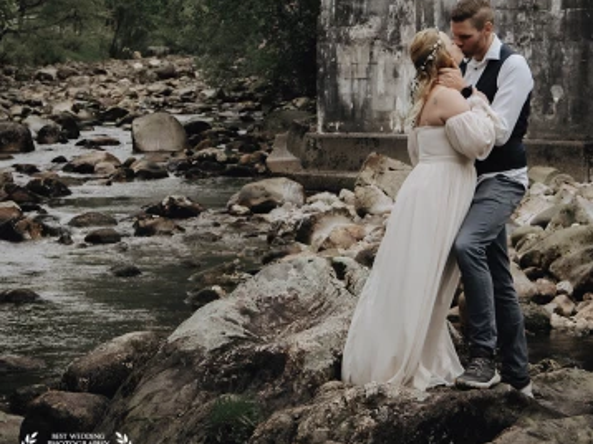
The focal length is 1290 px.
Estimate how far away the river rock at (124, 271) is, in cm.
1287.5
